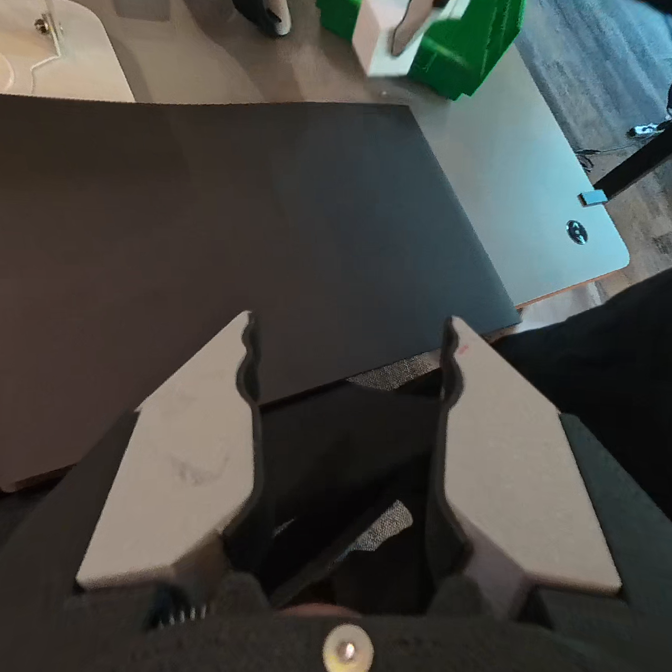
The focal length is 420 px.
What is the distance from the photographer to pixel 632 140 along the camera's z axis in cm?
213.6

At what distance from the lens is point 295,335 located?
34.7 cm

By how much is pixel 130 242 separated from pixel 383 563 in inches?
12.78

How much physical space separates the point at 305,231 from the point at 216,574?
1.154 ft

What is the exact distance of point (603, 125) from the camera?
209.4cm

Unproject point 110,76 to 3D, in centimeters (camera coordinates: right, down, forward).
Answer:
(-20.0, -22.9, 40.1)

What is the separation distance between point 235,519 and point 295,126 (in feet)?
1.460

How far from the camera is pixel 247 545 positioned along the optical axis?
7.1 cm

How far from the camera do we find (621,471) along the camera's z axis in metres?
0.074

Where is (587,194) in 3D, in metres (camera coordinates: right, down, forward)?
(0.343, -0.190, 0.573)

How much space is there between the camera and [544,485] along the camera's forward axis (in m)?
0.072

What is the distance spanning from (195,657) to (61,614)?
2.2cm

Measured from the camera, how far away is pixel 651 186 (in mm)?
2035

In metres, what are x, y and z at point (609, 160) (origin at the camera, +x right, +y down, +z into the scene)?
(1.301, -0.822, 2.007)

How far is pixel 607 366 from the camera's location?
9.85 inches

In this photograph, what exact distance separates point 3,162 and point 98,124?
3.11 inches

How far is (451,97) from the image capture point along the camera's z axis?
538mm
